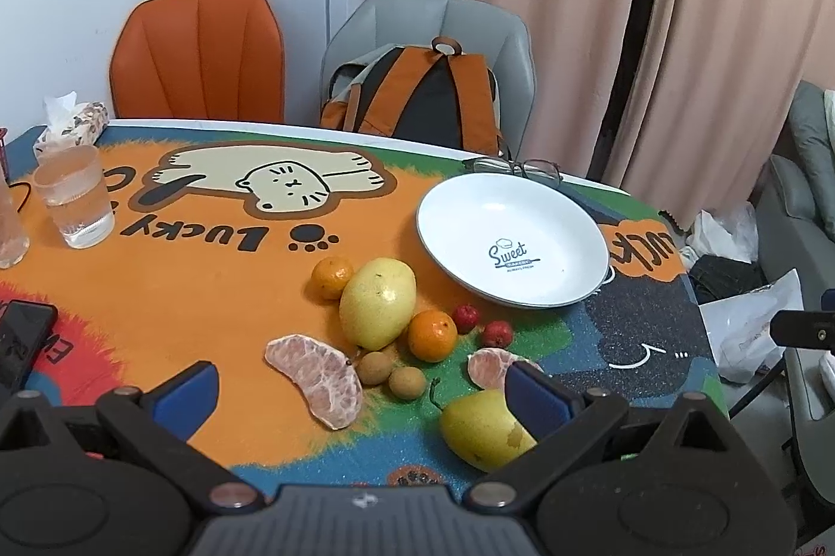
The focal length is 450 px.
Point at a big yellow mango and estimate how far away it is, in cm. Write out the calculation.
Pixel: (377, 304)
Edges: (356, 345), (399, 260)
Size in the image = sqrt((399 - 356)^2 + (345 - 260)^2) = 95 px
True size: about 7.7 cm
Depth = focal length * true size / size in the image = 450 * 7.7 / 95 = 36.5 cm
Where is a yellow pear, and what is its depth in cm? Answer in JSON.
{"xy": [482, 429], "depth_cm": 26.4}
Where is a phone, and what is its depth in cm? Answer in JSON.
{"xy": [5, 369], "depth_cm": 30.9}
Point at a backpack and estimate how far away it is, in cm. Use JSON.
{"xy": [416, 95], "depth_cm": 81.4}
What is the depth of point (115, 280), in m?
0.415
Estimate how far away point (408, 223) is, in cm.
49.5
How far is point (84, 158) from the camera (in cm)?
42.9
